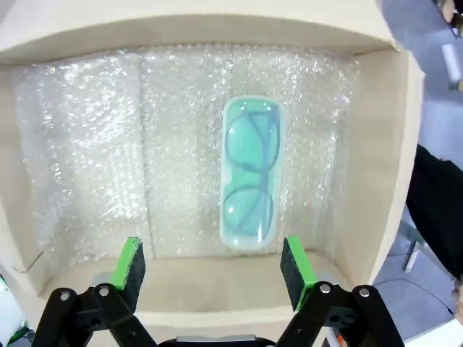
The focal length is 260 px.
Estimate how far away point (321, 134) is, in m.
0.265
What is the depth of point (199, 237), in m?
0.298
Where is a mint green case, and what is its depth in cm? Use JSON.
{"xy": [253, 135], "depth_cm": 23.8}
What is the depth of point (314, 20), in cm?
15.6
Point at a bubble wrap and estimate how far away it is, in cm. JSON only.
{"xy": [121, 126], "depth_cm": 24.6}
